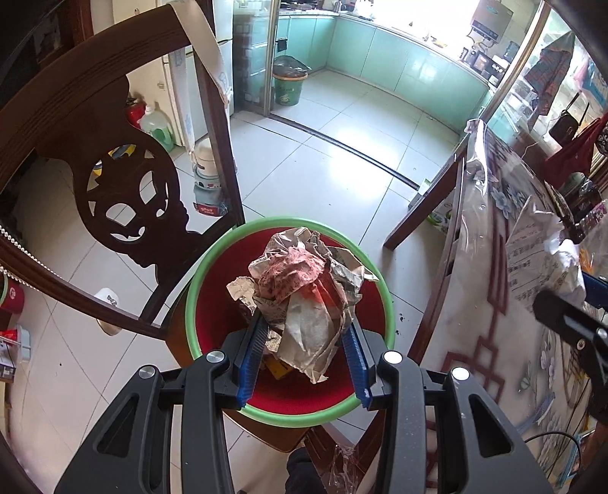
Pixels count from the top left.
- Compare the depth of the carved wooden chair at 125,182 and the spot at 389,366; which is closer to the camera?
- The spot at 389,366
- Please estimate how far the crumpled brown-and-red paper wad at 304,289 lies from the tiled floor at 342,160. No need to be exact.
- 1.40 m
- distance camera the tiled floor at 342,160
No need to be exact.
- 1.33 m
